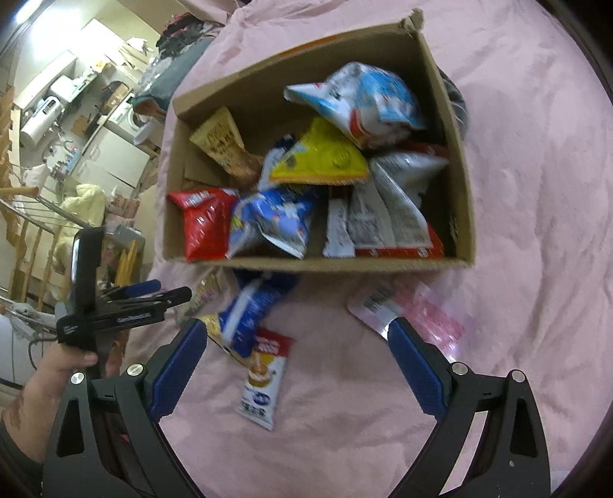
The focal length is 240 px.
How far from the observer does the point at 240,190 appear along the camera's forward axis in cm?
29.8

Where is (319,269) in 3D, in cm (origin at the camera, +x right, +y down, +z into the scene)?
(1.4, 0.9, 14.7)

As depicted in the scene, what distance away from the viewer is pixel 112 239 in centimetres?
120.3

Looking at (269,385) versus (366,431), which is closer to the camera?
(366,431)

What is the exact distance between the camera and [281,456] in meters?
0.173

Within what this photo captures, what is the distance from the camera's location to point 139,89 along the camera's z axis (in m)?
0.612

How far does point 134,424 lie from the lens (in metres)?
0.040

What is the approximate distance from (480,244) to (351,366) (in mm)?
161

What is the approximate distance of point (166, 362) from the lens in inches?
2.77

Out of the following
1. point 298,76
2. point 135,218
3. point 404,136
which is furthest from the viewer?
point 135,218

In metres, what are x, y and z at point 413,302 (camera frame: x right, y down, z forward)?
(0.100, 0.041, 0.182)

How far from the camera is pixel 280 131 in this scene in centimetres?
27.8

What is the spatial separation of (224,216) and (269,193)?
0.058 metres

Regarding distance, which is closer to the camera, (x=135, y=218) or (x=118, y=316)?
(x=118, y=316)

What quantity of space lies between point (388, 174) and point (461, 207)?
0.061 m

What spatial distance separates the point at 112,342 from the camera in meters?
0.177

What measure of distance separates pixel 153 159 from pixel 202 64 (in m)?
2.347

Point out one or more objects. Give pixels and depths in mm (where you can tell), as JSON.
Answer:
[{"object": "cardboard box", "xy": [466, 215], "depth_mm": 110}, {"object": "pink packet", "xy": [414, 310], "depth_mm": 178}, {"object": "small white-and-red packet", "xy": [264, 377], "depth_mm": 204}, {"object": "blue bag", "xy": [249, 310], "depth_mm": 212}, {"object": "wooden rack", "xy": [27, 238]}]
